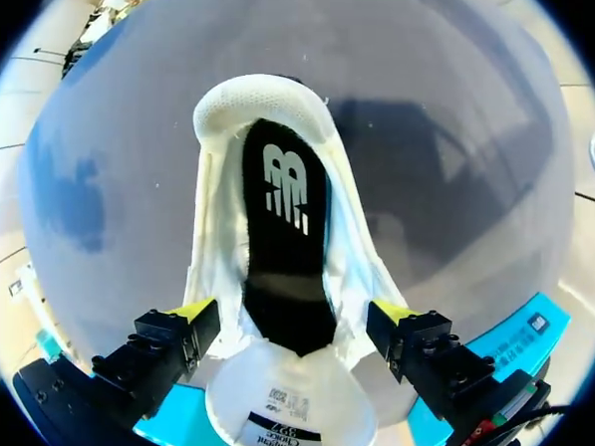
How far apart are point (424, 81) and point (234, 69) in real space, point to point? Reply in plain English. ~0.181 metres
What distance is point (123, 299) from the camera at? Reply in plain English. 0.216 metres from the camera.
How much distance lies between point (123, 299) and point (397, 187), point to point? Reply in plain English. I'd say 0.378 metres.
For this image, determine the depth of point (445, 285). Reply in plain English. About 0.199 metres.
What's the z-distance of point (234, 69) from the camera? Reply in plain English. About 0.147 metres from the camera.
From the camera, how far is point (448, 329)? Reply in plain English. 0.062 metres from the camera.
